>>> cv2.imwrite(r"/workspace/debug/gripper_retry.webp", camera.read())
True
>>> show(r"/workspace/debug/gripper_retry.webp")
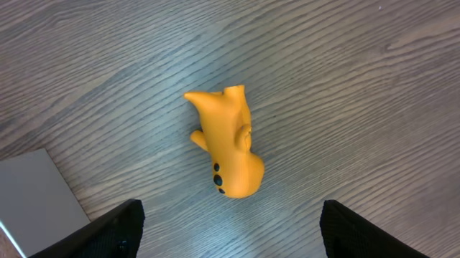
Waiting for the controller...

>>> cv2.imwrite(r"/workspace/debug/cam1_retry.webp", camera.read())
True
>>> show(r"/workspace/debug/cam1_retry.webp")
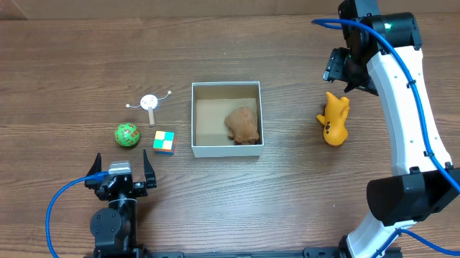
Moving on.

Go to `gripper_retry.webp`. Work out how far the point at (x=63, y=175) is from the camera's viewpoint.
30.7 cm.
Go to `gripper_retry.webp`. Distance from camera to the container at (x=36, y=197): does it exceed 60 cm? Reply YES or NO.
NO.
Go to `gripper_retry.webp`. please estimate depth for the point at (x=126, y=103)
30.4 cm.
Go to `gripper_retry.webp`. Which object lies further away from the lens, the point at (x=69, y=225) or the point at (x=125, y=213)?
The point at (x=69, y=225).
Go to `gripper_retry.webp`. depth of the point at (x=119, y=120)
30.6 cm.
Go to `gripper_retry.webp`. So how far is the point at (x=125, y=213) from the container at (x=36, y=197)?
25.7 cm.
